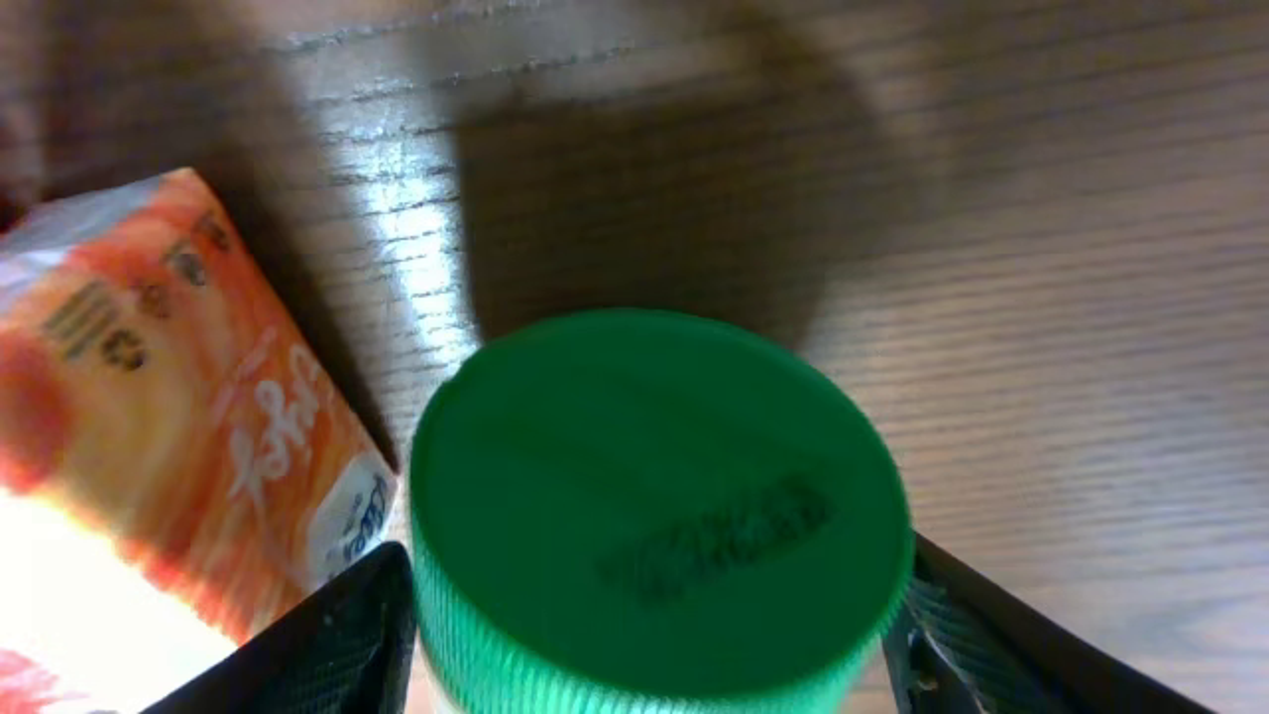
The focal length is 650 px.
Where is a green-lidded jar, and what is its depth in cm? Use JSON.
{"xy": [663, 528], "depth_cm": 7.4}
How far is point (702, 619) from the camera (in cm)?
6.7
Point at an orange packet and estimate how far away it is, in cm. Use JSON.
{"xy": [201, 478], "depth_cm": 7.7}
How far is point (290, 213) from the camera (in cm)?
9.7
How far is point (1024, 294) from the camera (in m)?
0.11
